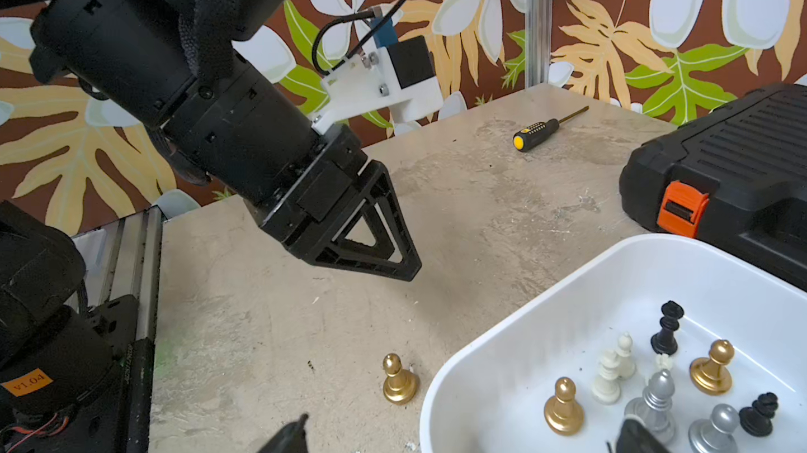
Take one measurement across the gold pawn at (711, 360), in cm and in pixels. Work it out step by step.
Physical size ≈ 3.7 cm
Edge pixels: (709, 394), (713, 342)
Size in pixels = sqrt((713 - 709)^2 + (394 - 342)^2) = 52 px
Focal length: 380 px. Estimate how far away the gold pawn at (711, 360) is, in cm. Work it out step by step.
Distance from the camera = focal length * physical size / size in pixels = 380 * 3.7 / 52 = 27.0 cm
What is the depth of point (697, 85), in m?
0.571
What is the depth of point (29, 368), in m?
0.267
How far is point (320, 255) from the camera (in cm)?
21.4
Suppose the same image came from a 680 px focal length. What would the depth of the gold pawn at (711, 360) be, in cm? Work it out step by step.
Distance from the camera = focal length * physical size / size in pixels = 680 * 3.7 / 52 = 48.4 cm
